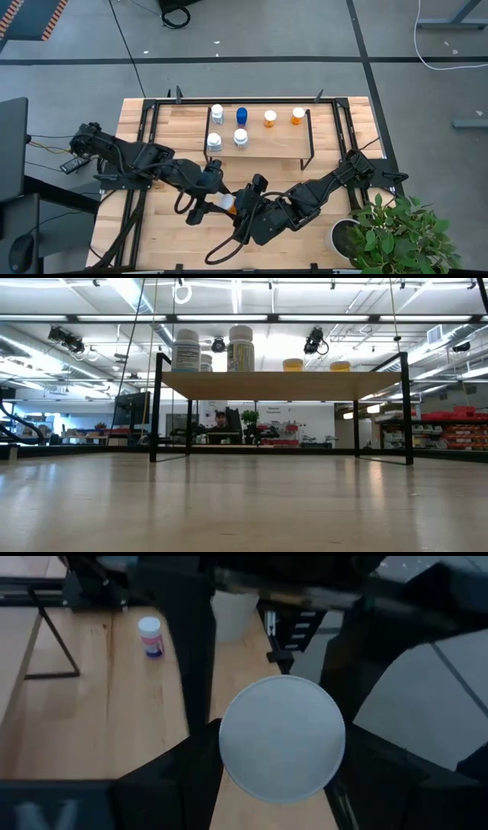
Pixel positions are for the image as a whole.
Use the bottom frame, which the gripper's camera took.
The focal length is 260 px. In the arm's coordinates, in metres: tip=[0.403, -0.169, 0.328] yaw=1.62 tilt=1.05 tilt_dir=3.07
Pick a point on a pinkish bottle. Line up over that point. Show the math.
Pinkish bottle: pixel (149, 636)
Spot straight below the gripper: (282, 733)
Gap right in the picture: about -0.163 m
Gap up in the picture: about 0.318 m
Picture right, in the arm's axes = (cos(yaw), sin(yaw)) = (cos(1.62), sin(1.62)) = (-0.049, 0.999)
Picture up, in the arm's axes = (-sin(yaw), cos(yaw)) = (-0.999, -0.049)
Move = gap right * picture right + gap up * picture up = -0.163 * (-0.049, 0.999) + 0.318 * (-0.999, -0.049) = (-0.310, -0.178) m
Target = tip + move = (0.403, -0.169) + (-0.310, -0.178) = (0.093, -0.347) m
Distance to move = sqrt((-0.310)^2 + (-0.178)^2) = 0.357 m
Lined up before the move (within 0.02 m)? 0.357 >= 0.02, so no
